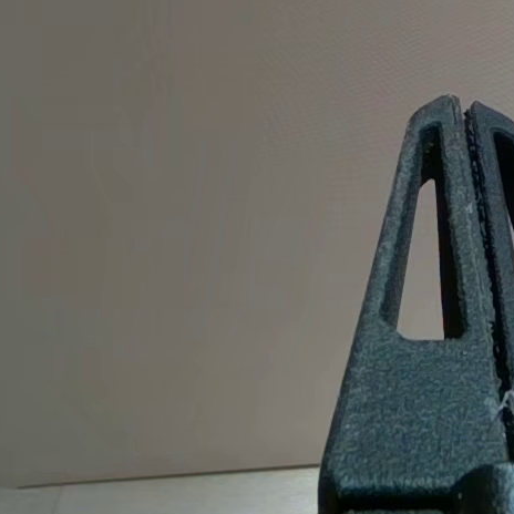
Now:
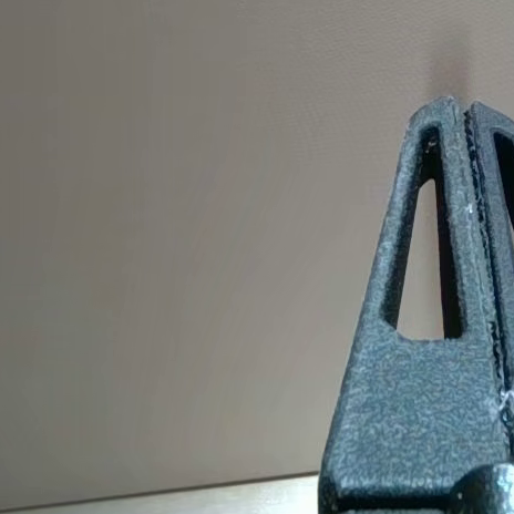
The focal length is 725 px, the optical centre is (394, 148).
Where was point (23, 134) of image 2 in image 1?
[296, 96]
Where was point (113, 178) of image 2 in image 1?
[368, 145]
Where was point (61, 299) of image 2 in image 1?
[278, 265]
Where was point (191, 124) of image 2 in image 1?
[461, 93]
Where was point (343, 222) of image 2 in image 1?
out of view
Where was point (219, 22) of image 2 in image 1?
out of view
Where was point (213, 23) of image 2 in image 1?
out of view
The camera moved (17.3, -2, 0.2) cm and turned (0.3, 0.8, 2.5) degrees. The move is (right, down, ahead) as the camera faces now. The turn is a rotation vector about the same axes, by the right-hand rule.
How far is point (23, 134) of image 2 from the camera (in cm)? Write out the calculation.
Match in image 1: (296, 96)
Lens distortion: small
Without the rotation = (296, 96) rotated by (-0.3, -0.8, -2.5) degrees = (284, 104)
Parallax in x = 284 − 23 = 261 px
Pixels from centre = 284 − 394 = -110 px
Depth = (focal length × move right − pixels from centre × move ahead) ÷ parallax = (725 × 17.3 − (-110) × 0.2) ÷ 261 = (12542.5 − (-22)) ÷ 261 = 12564.5 ÷ 261 = 48.1 cm
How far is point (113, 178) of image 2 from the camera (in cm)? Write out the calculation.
Match in image 1: (368, 145)
Lens distortion: small
Without the rotation = (368, 145) rotated by (-0.3, -0.8, -2.5) degrees = (358, 150)
Parallax in x = 358 − 113 = 245 px
Pixels from centre = 358 − 394 = -36 px
Depth = (focal length × move right − pixels from centre × move ahead) ÷ parallax = (725 × 17.3 − (-36) × 0.2) ÷ 245 = (12542.5 − (-7.2)) ÷ 245 = 12549.7 ÷ 245 = 51.2 cm
